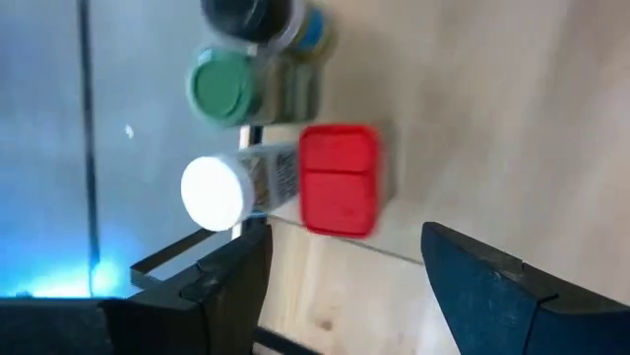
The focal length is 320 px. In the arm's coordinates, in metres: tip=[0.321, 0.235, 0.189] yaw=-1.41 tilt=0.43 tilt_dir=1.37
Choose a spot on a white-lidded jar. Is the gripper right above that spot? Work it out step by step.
White-lidded jar: pixel (213, 192)
Going straight down, the gripper lands at: (411, 167)
Offset right in the picture ≈ -0.090 m
Offset up in the picture ≈ -0.002 m
Picture right, in the arm's axes = (cos(yaw), sin(yaw)) = (cos(-1.41), sin(-1.41)) = (0.160, -0.987)
Picture up, in the arm's axes = (-sin(yaw), cos(yaw)) = (0.987, 0.160)
Move = offset right · picture right + offset up · picture up = -0.090 · (0.160, -0.987) + (-0.002) · (0.987, 0.160) = (-0.016, 0.089) m
New position = tip + move = (0.321, 0.235) + (-0.016, 0.089) = (0.305, 0.324) m
Length of the move = √((-0.016)² + 0.089²) = 0.090 m
Lined up (within 0.02 m)? 0.090 ≥ 0.02, so no
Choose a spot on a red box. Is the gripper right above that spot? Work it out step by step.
Red box: pixel (338, 179)
Going straight down, the gripper lands at: (411, 167)
Offset right in the picture ≈ -0.028 m
Offset up in the picture ≈ 0.004 m
Picture right, in the arm's axes = (cos(yaw), sin(yaw)) = (cos(-1.41), sin(-1.41)) = (0.160, -0.987)
Picture up, in the arm's axes = (-sin(yaw), cos(yaw)) = (0.987, 0.160)
Move = offset right · picture right + offset up · picture up = -0.028 · (0.160, -0.987) + 0.004 · (0.987, 0.160) = (-0.001, 0.028) m
New position = tip + move = (0.321, 0.235) + (-0.001, 0.028) = (0.320, 0.263) m
Length of the move = √((-0.001)² + 0.028²) = 0.028 m
Lined up (within 0.02 m)? 0.028 ≥ 0.02, so no
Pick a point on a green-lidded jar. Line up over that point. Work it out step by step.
Green-lidded jar: pixel (225, 88)
Going straight down, the gripper lands at: (411, 167)
Offset right in the picture ≈ -0.076 m
Offset up in the picture ≈ 0.054 m
Picture right, in the arm's axes = (cos(yaw), sin(yaw)) = (cos(-1.41), sin(-1.41)) = (0.160, -0.987)
Picture up, in the arm's axes = (-sin(yaw), cos(yaw)) = (0.987, 0.160)
Move = offset right · picture right + offset up · picture up = -0.076 · (0.160, -0.987) + 0.054 · (0.987, 0.160) = (0.041, 0.084) m
New position = tip + move = (0.321, 0.235) + (0.041, 0.084) = (0.362, 0.319) m
Length of the move = √(0.041² + 0.084²) = 0.093 m
Lined up before moving (within 0.02 m)? 0.093 ≥ 0.02, so no
